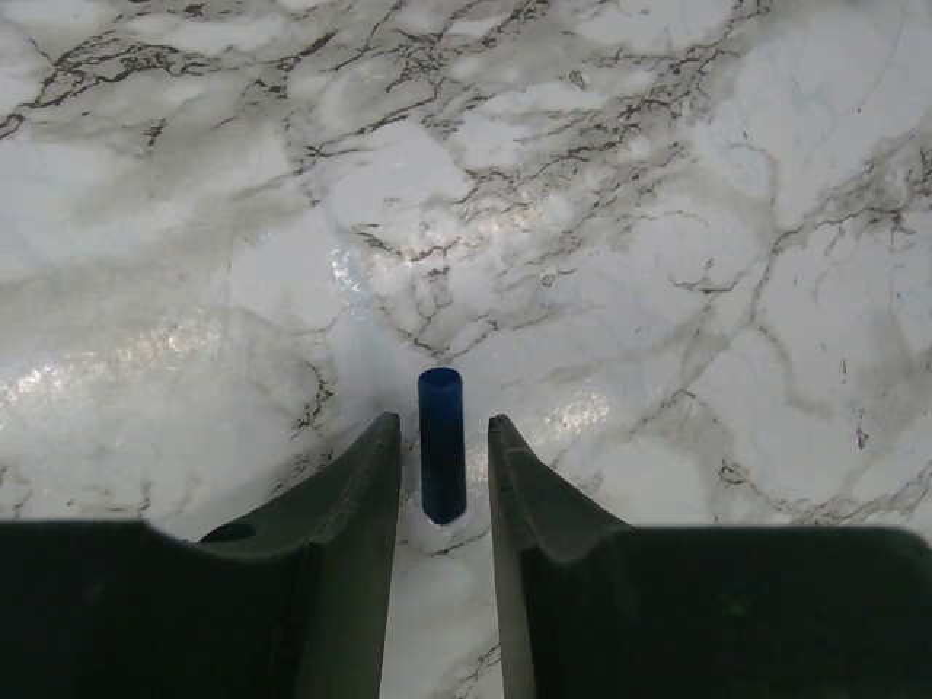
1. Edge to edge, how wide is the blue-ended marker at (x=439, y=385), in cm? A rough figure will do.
Around 1 cm.
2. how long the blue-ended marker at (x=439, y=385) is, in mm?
Around 44 mm.
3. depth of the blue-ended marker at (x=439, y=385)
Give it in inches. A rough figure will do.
Around 6 in.
